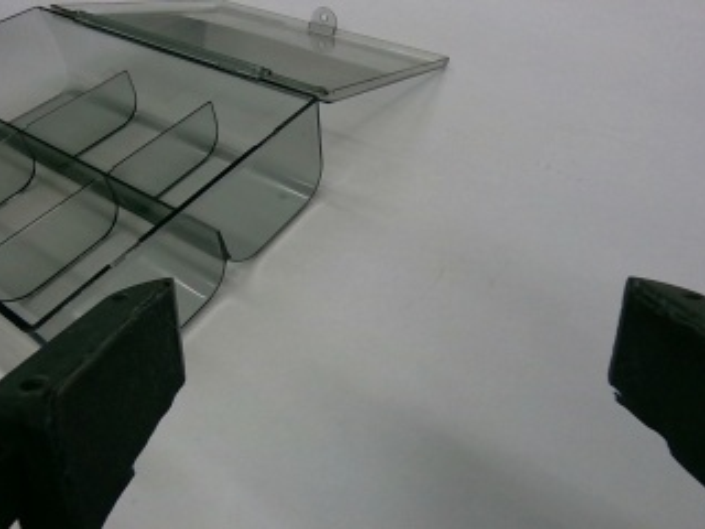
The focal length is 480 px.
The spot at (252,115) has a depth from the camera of 0.207 meters.
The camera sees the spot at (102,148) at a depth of 0.238 meters.
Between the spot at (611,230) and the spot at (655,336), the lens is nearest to the spot at (655,336).
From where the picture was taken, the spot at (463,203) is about 0.202 meters away.
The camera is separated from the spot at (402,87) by 0.263 meters.
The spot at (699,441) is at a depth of 0.074 meters.
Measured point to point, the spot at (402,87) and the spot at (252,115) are 0.096 meters apart.
